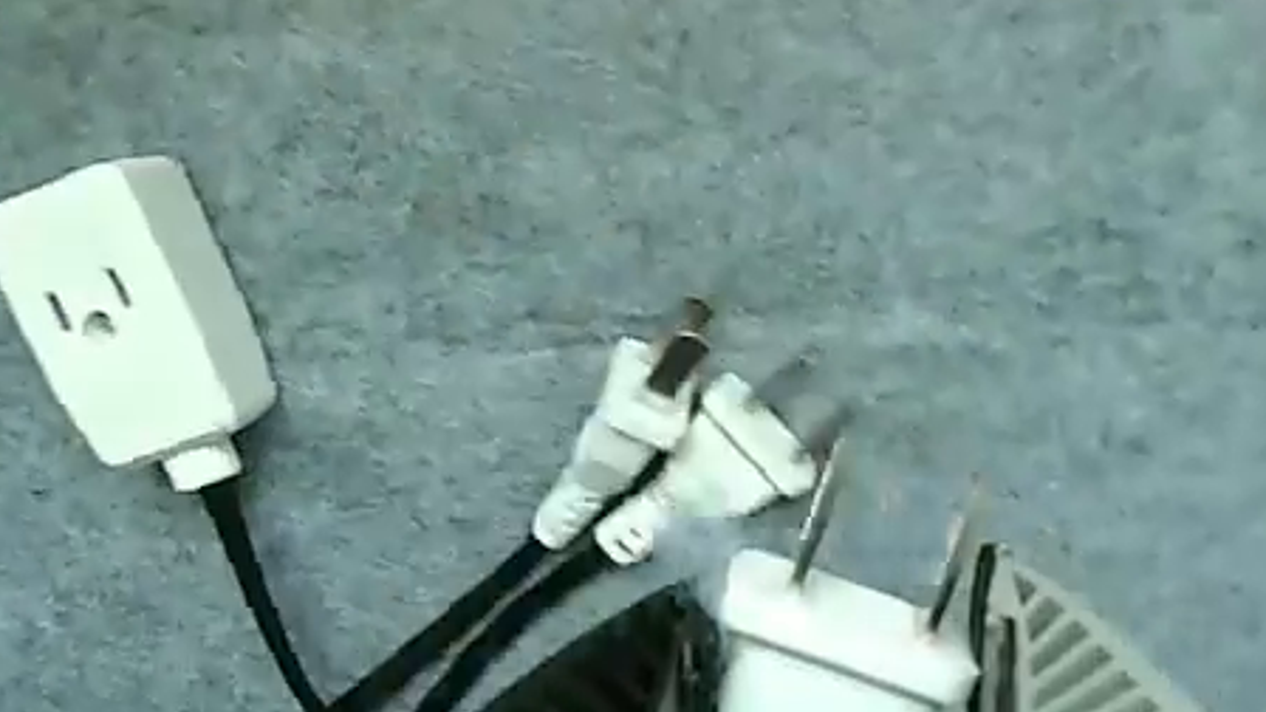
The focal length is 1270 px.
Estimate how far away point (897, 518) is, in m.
0.224
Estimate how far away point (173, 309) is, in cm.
20.8
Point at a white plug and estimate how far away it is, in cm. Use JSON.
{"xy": [105, 255], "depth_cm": 20.6}
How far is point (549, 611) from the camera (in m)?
0.236
